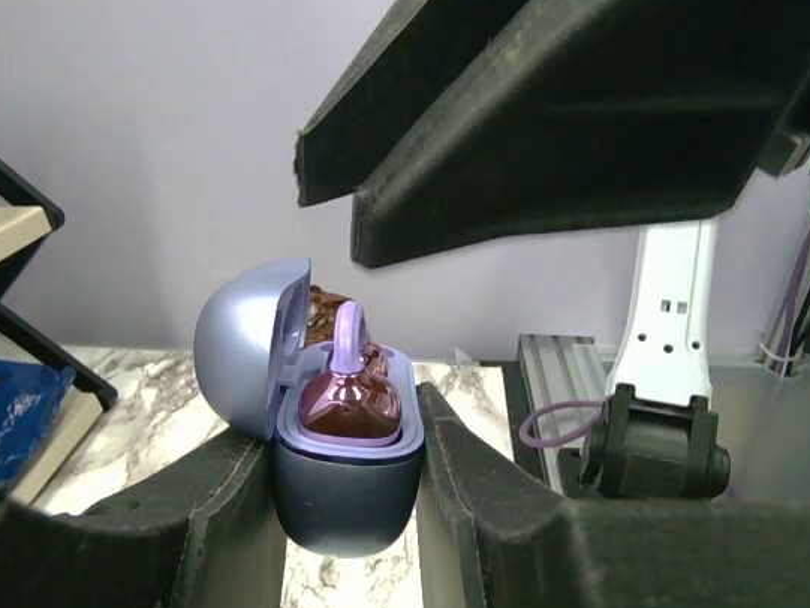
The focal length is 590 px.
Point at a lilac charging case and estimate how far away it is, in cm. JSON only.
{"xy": [343, 497], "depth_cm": 10.3}
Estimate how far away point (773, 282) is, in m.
0.660
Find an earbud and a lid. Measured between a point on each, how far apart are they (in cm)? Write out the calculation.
Earbud: pixel (351, 406), depth ≈ 10.7 cm
Lid: pixel (250, 325), depth ≈ 10.0 cm
Difference in the image plane ≈ 2.2 cm
Depth difference = 10.7 - 10.0 = 0.7 cm
Distance = sqrt(difference in the image plane^2 + depth difference^2) = sqrt(2.2^2 + 0.7^2) = 2.3 cm
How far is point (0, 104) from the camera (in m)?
0.638
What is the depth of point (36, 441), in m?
0.505
